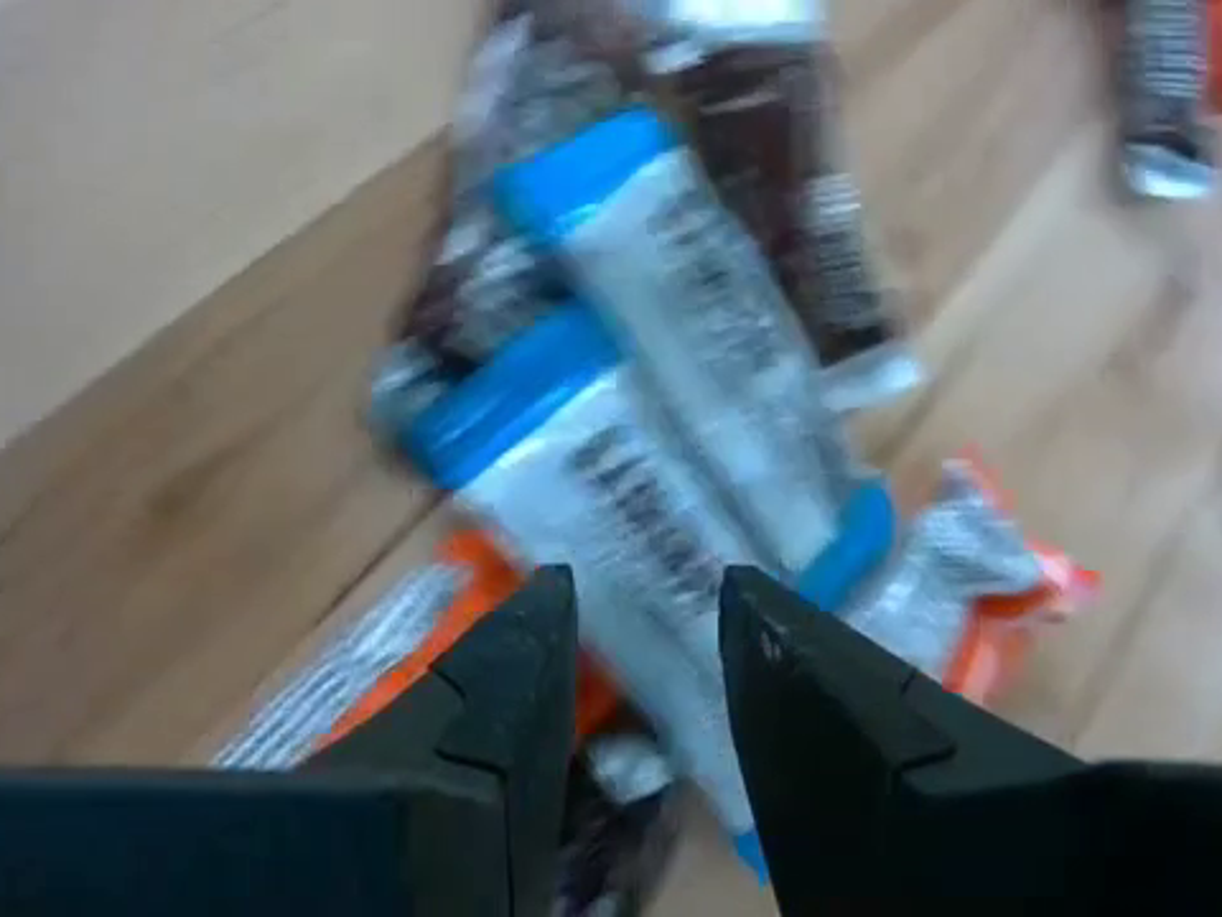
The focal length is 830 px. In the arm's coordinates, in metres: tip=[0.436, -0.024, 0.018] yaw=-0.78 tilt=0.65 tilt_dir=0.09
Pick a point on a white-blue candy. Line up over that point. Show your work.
White-blue candy: at (655, 599)
Going straight down, the gripper lands at: (623, 606)
Offset right in the picture ≈ 0.005 m
Offset up in the picture ≈ 0.001 m
Picture right, in the arm's axes = (cos(yaw), sin(yaw)) = (cos(-0.78), sin(-0.78)) = (0.711, -0.703)
Picture up, in the arm's axes = (-sin(yaw), cos(yaw)) = (0.703, 0.711)
Move = offset right × picture right + offset up × picture up = 0.005 × (0.711, -0.703) + 0.001 × (0.703, 0.711) = (0.004, -0.003) m
Goal = tip + move = (0.436, -0.024) + (0.004, -0.003) = (0.440, -0.027) m
Distance to move = √(0.004² + (-0.003)²) = 0.005 m
Lined up before the move (within 0.02 m)? 0.005 < 0.02, so yes
